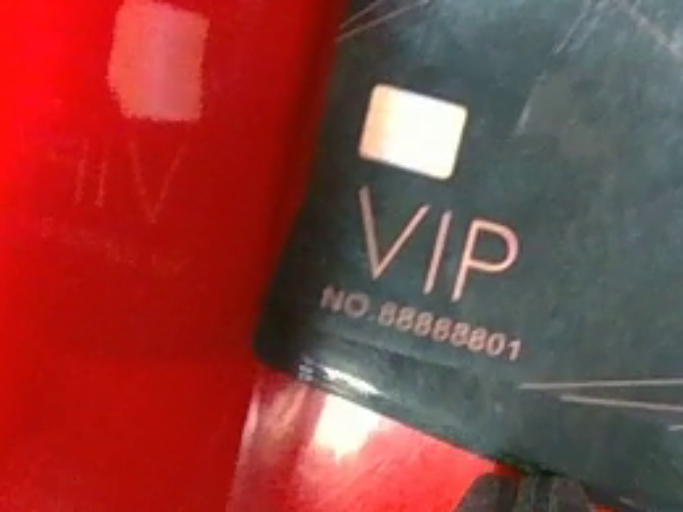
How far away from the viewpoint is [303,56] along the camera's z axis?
13.2 centimetres

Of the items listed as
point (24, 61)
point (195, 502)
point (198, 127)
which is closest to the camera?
point (24, 61)

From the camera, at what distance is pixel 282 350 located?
0.471 feet

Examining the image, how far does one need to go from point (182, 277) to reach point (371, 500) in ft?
0.151

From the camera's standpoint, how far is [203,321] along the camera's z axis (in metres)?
0.130

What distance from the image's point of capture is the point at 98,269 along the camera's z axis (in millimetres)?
105

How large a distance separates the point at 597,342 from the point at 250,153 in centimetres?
4.5

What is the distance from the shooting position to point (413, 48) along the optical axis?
0.133 metres

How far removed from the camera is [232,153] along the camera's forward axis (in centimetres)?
12.4

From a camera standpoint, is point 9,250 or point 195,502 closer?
point 9,250

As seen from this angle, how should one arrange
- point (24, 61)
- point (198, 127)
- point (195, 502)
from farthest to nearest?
point (195, 502), point (198, 127), point (24, 61)

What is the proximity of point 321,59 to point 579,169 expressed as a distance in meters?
0.033

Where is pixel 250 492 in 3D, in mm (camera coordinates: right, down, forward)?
(-12, 31, 154)

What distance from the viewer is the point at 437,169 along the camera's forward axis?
13.4 cm

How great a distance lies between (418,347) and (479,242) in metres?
0.015

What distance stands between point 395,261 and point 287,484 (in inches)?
1.40

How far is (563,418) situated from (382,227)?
32mm

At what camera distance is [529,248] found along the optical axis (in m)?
0.133

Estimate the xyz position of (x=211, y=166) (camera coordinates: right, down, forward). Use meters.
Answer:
(-0.012, -0.009, 0.120)

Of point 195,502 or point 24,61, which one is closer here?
point 24,61

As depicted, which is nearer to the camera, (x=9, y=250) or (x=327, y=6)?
(x=9, y=250)

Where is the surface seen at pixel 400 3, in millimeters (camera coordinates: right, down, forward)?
(7, -28, 132)

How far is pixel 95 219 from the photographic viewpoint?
0.337 ft
